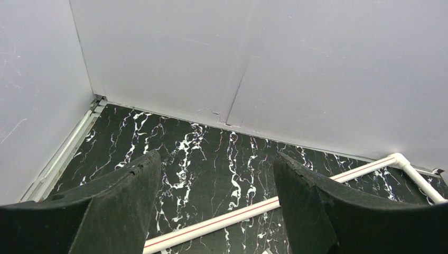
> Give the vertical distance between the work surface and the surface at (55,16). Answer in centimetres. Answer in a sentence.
Its height is 24.3 centimetres.
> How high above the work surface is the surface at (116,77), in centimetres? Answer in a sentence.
It's 7.7 centimetres up.
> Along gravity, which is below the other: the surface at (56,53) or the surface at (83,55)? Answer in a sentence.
The surface at (83,55) is lower.
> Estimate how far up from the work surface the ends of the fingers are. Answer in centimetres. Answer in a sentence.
The drop is 37.8 centimetres.
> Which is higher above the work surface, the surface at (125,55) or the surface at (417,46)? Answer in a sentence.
The surface at (417,46) is higher.
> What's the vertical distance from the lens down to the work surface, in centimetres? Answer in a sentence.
The camera is at 50.0 centimetres.
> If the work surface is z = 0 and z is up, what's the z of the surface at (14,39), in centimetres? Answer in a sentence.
Its height is 24.8 centimetres.
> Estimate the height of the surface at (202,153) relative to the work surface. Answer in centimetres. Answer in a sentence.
It's 0.0 centimetres up.
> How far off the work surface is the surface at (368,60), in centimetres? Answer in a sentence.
It's 29.1 centimetres up.
